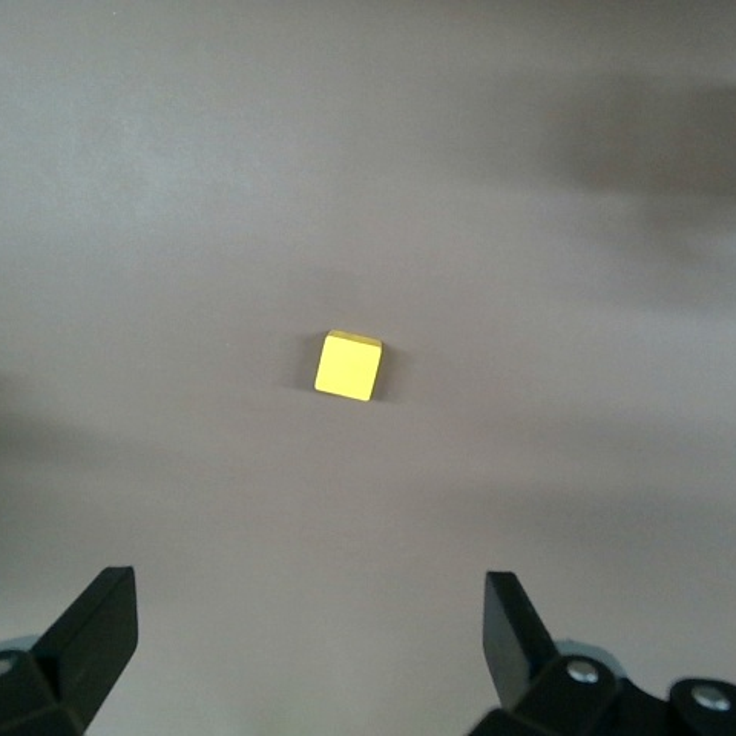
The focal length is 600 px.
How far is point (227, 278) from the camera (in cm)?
55.8
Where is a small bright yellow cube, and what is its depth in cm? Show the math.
Location: (348, 356)
Endpoints: (342, 394), (355, 335)
Size in pixels = sqrt((355 - 342)^2 + (394 - 335)^2) = 60 px
Actual size: about 5.4 cm
Depth = focal length * actual size / size in pixels = 600 * 5.4 / 60 = 54.0 cm
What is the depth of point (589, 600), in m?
0.596
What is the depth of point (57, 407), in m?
0.590
